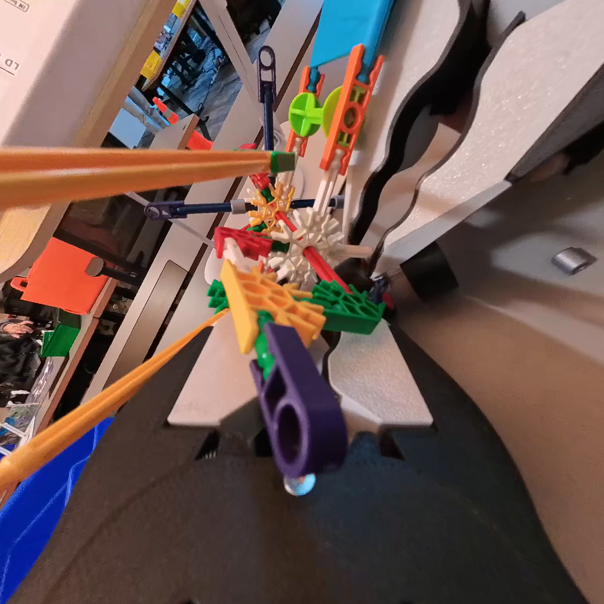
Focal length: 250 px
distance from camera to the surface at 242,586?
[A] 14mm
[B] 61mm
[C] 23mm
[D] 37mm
[D]
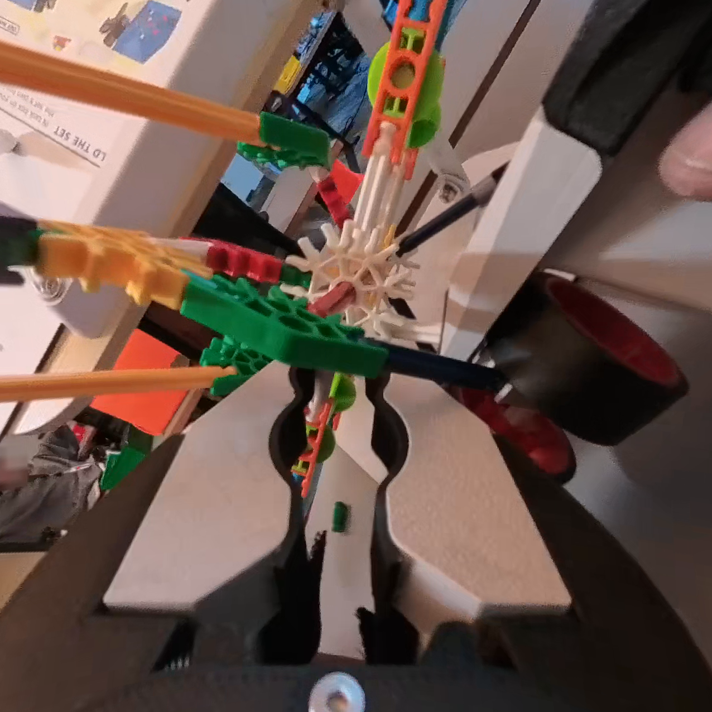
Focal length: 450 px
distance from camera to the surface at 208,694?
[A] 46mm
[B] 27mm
[A]
